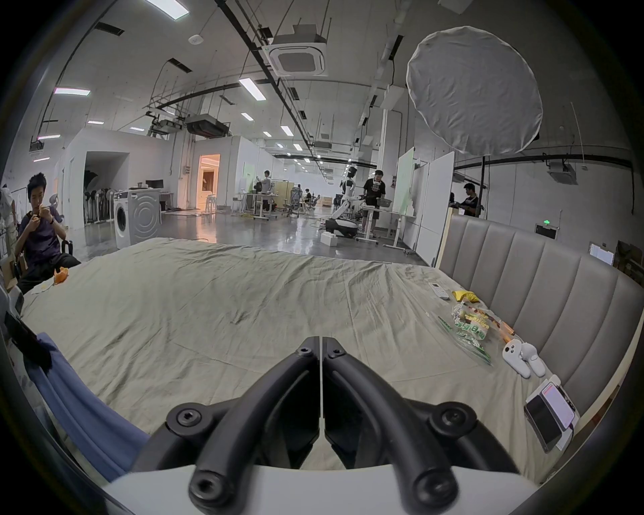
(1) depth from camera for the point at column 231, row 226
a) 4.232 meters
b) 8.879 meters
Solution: a
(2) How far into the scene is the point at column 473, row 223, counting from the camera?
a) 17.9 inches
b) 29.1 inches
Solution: b
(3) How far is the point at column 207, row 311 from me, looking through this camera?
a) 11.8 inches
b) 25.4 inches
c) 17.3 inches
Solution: c
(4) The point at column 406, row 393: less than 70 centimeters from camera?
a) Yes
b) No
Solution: a
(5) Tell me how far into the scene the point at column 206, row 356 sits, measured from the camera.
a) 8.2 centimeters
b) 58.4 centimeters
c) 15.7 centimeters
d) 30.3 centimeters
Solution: d
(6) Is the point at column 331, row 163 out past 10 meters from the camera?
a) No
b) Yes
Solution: a
